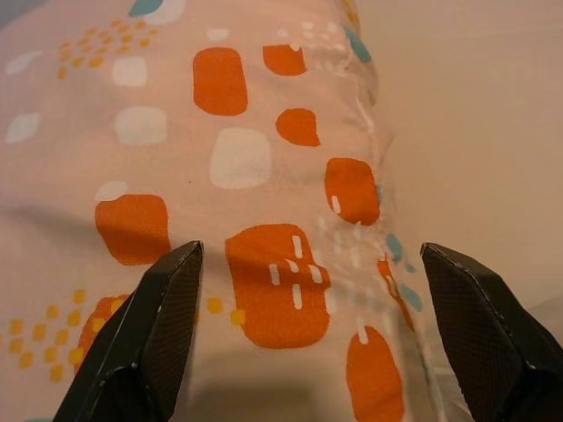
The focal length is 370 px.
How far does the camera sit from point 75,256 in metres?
0.124

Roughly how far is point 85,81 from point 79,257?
8.6cm

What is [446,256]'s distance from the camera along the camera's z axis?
10.2 cm

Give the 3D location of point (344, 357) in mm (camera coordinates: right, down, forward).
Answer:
(21, 48, 122)

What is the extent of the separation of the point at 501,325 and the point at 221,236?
0.281ft

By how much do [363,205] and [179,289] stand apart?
0.087 meters

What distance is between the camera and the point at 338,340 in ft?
0.407

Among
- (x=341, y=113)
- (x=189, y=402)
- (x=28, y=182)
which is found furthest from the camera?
(x=341, y=113)

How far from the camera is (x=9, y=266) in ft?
0.413

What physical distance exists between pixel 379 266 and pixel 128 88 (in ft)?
0.422

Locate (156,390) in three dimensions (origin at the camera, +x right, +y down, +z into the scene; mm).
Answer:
(-25, 36, 74)

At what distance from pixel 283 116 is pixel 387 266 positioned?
0.252 ft

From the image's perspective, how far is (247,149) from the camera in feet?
0.489

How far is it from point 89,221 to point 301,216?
0.075 meters

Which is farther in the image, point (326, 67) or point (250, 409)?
point (326, 67)

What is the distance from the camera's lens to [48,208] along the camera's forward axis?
0.425 ft

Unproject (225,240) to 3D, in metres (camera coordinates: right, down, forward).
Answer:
(-0.019, 0.010, 0.127)

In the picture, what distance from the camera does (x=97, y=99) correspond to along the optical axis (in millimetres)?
157

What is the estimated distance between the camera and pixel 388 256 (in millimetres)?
149

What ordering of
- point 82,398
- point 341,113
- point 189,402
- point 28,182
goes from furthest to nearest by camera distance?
1. point 341,113
2. point 28,182
3. point 189,402
4. point 82,398

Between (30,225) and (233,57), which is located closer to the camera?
(30,225)

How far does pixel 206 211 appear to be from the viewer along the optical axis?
0.133 m
